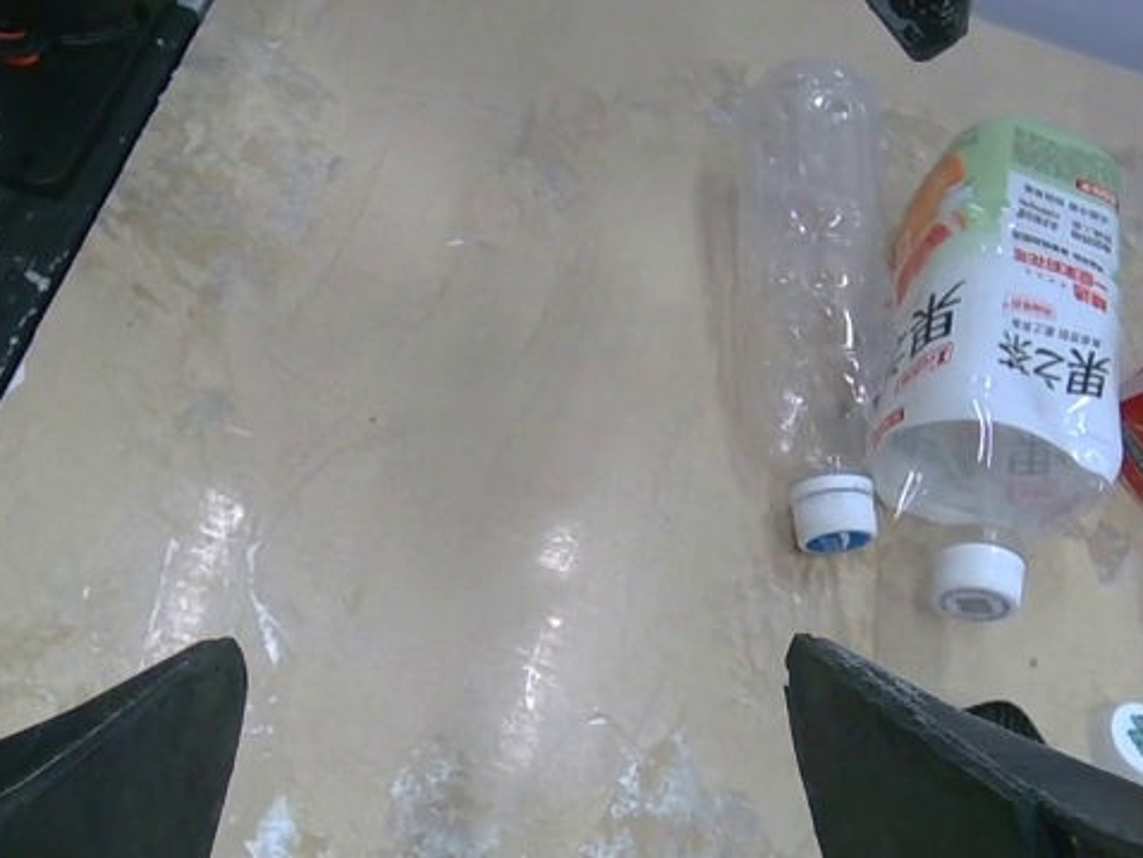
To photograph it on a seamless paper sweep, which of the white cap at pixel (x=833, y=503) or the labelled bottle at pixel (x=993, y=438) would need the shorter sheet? the white cap
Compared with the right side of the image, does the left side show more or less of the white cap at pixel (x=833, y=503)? less
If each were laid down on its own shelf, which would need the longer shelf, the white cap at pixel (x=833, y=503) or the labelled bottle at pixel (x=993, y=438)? the labelled bottle
